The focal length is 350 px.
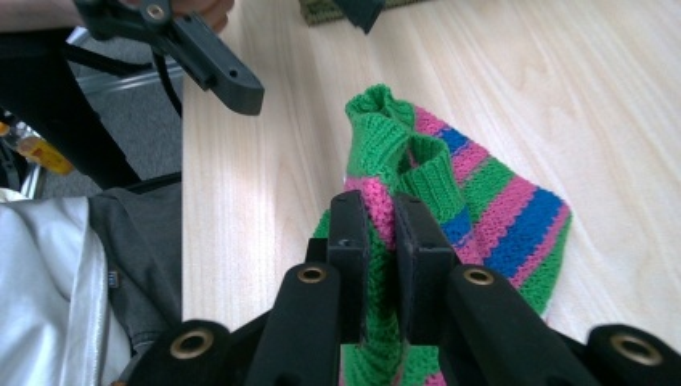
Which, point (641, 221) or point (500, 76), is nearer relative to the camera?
point (641, 221)

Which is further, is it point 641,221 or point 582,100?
point 582,100

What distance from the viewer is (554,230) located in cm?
16.8

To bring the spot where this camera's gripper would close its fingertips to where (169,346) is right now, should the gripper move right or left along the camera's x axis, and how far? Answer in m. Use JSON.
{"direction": "left", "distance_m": 0.036}

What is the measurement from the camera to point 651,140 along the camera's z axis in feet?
0.68

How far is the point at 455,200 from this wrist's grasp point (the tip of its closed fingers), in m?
0.06

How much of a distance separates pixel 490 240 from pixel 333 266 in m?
0.12

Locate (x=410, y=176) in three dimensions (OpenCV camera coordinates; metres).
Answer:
(0.028, -0.007, 0.141)

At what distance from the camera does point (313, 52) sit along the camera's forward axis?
27.5 cm

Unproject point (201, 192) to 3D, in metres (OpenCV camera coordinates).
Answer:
(-0.092, 0.000, 0.231)

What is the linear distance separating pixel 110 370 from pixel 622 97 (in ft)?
1.33

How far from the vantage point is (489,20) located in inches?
10.49

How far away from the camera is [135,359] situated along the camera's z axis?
0.27 meters

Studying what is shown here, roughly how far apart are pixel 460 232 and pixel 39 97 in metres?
0.42

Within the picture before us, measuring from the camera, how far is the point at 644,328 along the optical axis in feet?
0.55

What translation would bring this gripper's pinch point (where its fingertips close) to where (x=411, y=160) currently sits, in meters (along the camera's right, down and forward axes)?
(0.024, -0.022, 0.047)

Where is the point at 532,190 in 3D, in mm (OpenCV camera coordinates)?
(98, -1, 178)

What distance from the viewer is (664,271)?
0.579ft

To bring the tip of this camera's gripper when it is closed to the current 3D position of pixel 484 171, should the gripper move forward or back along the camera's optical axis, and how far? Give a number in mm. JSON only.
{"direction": "forward", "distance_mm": 73}

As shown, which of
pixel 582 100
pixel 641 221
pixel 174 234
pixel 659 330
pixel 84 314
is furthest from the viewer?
pixel 174 234

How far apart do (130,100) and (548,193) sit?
1.28 meters

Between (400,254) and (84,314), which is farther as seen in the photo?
(84,314)

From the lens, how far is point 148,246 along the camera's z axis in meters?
0.32

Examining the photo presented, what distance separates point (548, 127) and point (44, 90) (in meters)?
0.45

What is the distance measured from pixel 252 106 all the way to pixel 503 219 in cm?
12.9

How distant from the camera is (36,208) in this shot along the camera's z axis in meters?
0.33

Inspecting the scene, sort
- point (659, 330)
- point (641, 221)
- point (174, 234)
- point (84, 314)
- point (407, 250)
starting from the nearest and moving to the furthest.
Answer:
point (407, 250)
point (659, 330)
point (641, 221)
point (84, 314)
point (174, 234)
